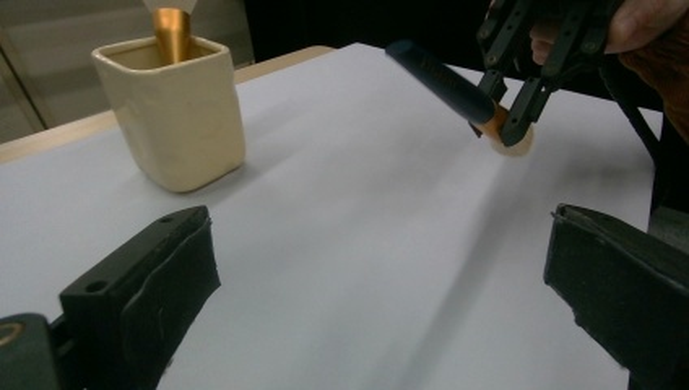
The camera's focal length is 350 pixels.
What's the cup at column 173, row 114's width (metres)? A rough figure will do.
0.10 m
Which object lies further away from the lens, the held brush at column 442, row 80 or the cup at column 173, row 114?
The cup
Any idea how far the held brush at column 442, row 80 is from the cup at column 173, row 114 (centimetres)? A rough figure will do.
20 cm
